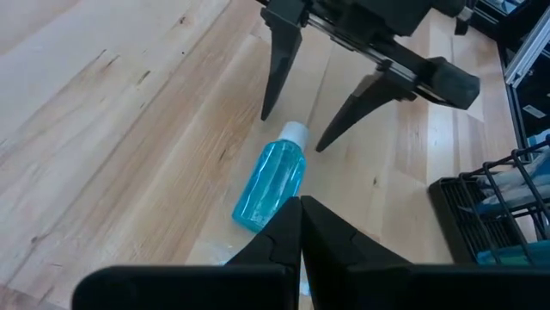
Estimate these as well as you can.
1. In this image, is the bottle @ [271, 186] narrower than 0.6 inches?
no
